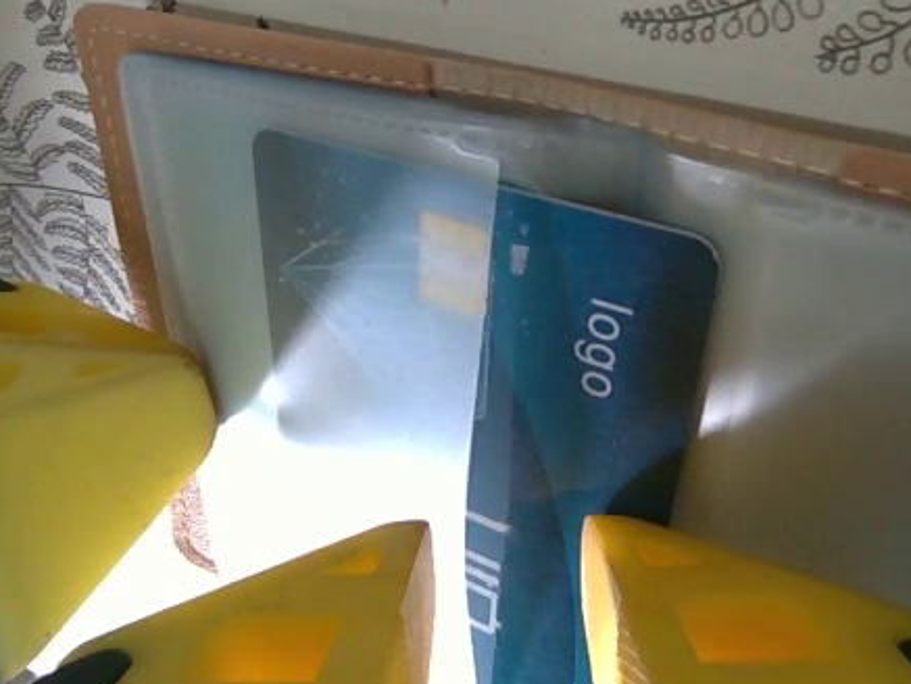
How far is the card holder @ (872, 332) from where the fingertips are? 0.047 m
Report fingertip-to-teal-blue card @ (597, 363) range. 0.026 m
